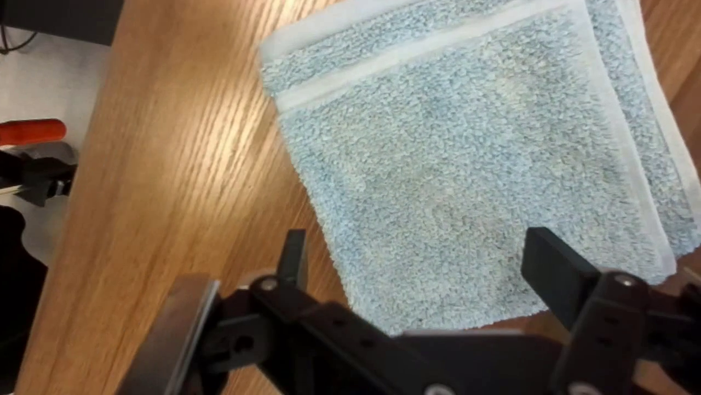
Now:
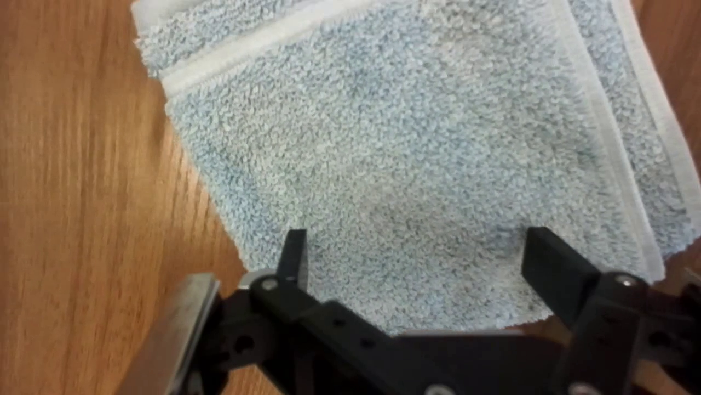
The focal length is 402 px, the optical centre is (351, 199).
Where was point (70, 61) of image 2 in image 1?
[203, 81]
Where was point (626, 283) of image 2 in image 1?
on the gripper
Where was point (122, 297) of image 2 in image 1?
[193, 269]
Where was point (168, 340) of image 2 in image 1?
on the gripper
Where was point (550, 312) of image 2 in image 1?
hidden
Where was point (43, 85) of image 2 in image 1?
[177, 94]
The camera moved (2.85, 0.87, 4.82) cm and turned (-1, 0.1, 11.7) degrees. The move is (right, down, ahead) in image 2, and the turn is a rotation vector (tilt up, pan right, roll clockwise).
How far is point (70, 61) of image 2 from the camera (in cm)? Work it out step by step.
Same point in image 1: (203, 81)
Lens distortion: small
With the camera's turn undone = (203, 81) rotated by (1, -0.1, -11.7) degrees = (180, 106)
Parallax in x = 180 - 70 = 110 px
Pixels from centre = 180 - 351 = -171 px
Depth = (focal length * move right - pixels from centre * move ahead) / parallax = (402 * 2.85 - (-171) * 4.82) / 110 = (1145.7 - (-824.22)) / 110 = 1969.92 / 110 = 17.9 cm
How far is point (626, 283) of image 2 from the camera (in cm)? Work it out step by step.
Same point in image 1: it moves with the camera, so can't triangulate
Estimated depth ~ 11.3 cm
